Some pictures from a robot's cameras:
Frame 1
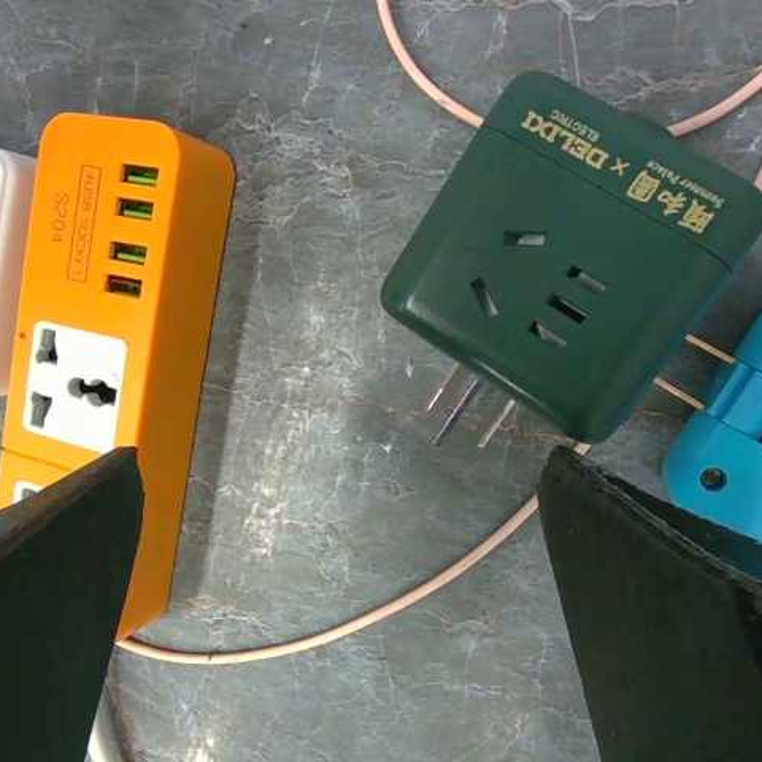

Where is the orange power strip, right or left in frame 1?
left

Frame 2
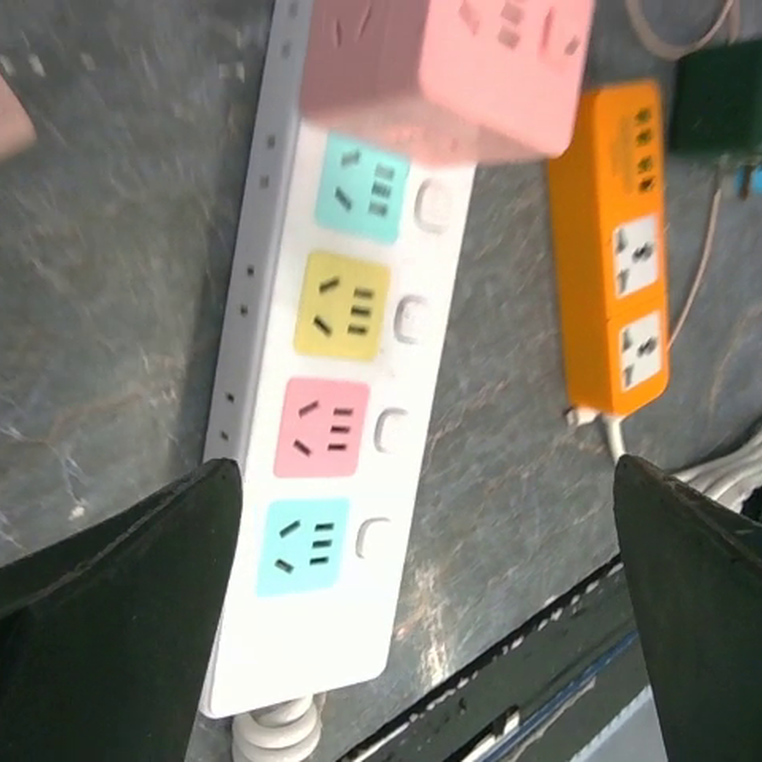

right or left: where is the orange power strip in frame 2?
right

